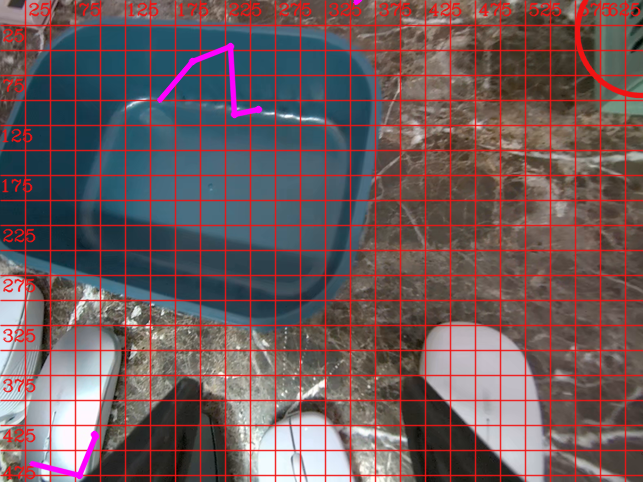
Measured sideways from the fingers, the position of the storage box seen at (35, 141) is 191 millimeters to the left.
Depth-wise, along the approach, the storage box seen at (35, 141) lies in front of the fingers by 142 millimeters.
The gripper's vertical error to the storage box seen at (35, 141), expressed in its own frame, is 58 millimeters up.
